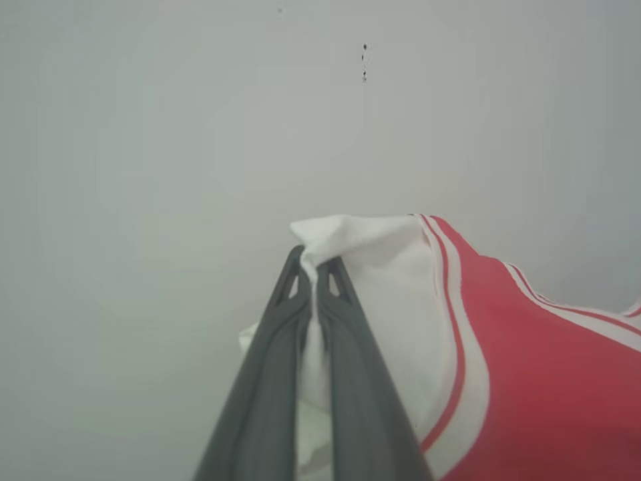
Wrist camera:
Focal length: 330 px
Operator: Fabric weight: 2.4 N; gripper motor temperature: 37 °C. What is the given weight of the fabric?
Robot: The fabric's weight is given as 2.4 N.
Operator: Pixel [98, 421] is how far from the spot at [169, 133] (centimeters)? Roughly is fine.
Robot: 40 cm
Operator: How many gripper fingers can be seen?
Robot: Two gripper fingers can be seen.
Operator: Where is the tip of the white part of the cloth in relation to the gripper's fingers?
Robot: between the fingertips
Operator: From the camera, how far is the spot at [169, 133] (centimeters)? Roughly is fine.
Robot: 36 cm
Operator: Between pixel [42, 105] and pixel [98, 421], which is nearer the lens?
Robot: Pixel [42, 105]
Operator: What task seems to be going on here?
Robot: The gripper seems to be picking up or handling a piece of fabric, perhaps to fold or move it.
